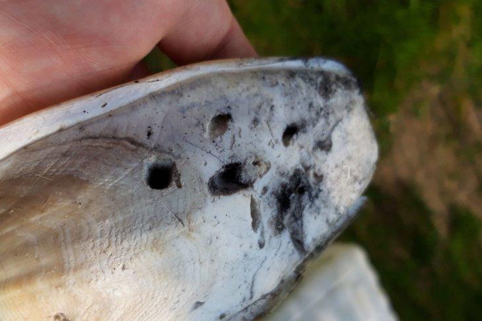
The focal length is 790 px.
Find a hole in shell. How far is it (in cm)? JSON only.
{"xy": [231, 180], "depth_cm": 19.8}
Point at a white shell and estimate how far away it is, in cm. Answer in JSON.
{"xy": [124, 221], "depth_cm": 18.7}
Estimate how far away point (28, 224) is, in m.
0.18
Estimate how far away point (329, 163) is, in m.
0.21
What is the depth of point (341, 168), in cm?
21.2
